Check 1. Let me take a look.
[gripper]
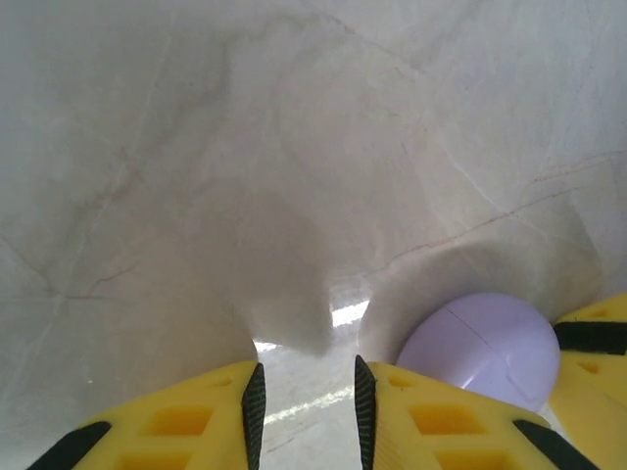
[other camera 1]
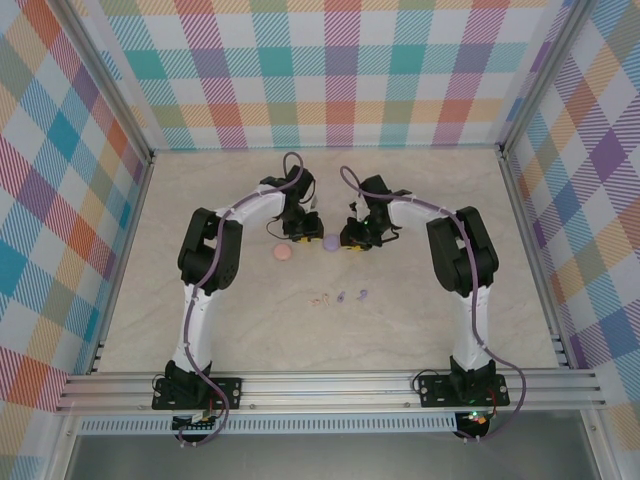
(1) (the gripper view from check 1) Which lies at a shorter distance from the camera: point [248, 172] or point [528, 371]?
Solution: Point [248, 172]
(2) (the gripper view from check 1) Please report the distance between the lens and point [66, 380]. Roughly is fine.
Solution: 8 centimeters
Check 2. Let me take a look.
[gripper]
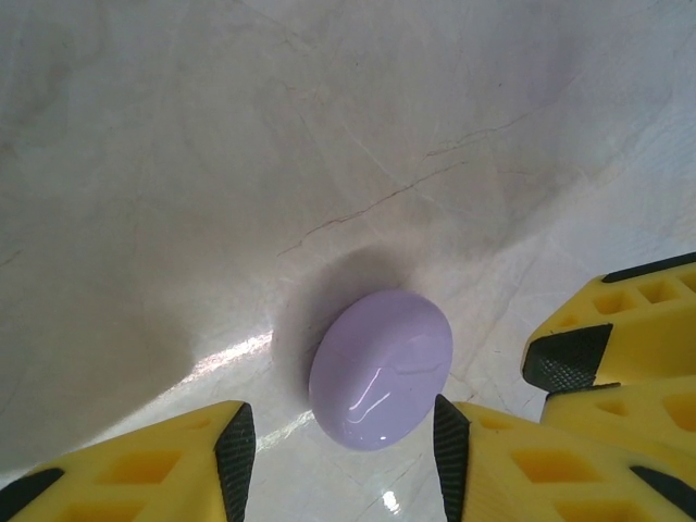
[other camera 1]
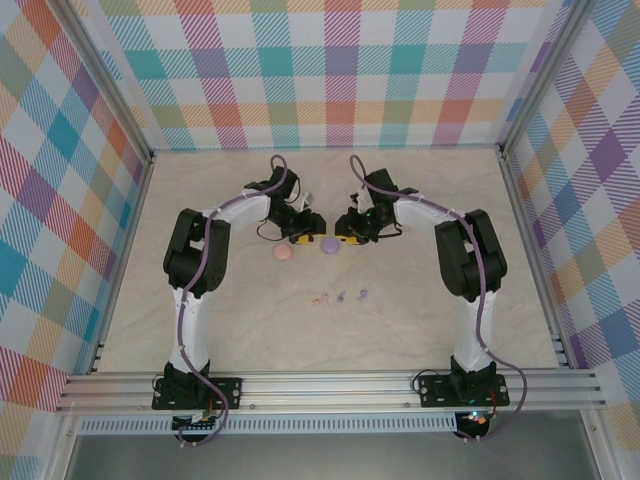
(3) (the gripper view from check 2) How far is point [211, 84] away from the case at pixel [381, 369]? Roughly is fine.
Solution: 8 centimeters
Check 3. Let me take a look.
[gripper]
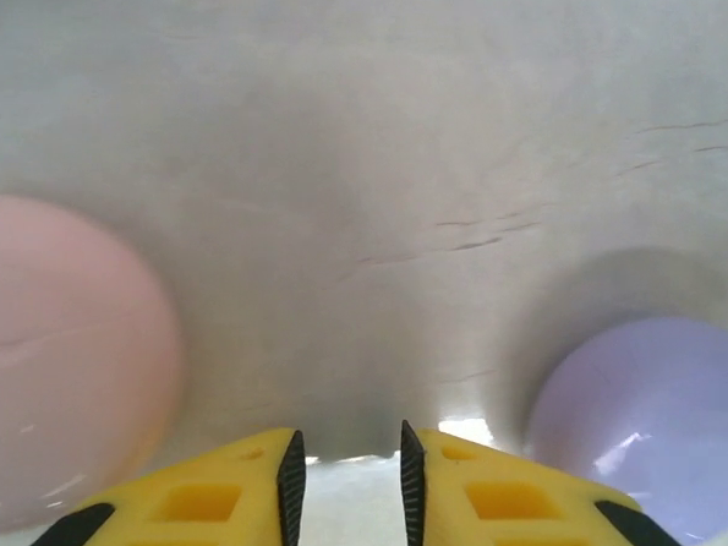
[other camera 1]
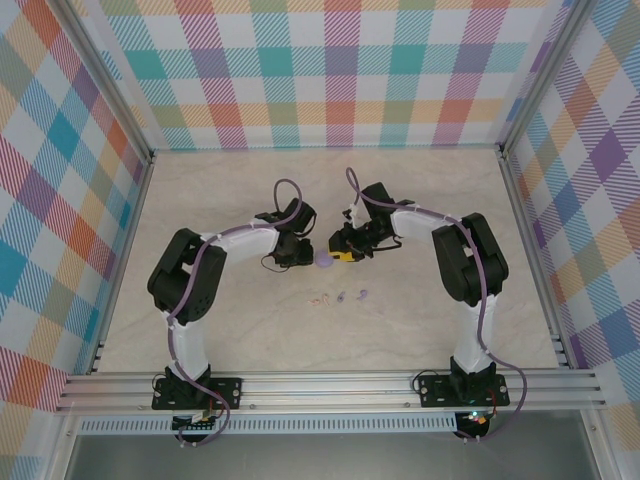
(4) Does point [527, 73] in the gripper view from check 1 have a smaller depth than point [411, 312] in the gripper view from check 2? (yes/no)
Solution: Yes
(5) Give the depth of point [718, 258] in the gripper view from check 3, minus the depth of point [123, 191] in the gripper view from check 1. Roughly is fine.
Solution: 4 centimeters
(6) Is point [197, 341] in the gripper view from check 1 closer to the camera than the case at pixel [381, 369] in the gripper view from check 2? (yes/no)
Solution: Yes
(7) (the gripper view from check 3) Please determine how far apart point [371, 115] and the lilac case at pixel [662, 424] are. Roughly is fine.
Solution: 8 centimeters
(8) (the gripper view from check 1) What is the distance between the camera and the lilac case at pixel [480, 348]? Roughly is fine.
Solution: 9 centimeters
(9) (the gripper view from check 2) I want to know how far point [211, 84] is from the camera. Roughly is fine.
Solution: 8 centimeters
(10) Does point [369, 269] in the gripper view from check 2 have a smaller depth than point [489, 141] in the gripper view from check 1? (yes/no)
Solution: No
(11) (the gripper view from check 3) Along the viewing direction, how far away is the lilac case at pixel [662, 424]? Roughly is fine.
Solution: 9 centimeters
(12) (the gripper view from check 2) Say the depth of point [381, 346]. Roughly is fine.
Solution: 11 centimeters
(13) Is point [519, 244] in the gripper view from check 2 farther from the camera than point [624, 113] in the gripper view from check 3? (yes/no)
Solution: Yes
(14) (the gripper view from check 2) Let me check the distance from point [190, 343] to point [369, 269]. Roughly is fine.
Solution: 5 centimeters
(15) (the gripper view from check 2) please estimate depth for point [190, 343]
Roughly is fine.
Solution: 10 centimeters
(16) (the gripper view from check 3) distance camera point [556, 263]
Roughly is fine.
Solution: 10 centimeters
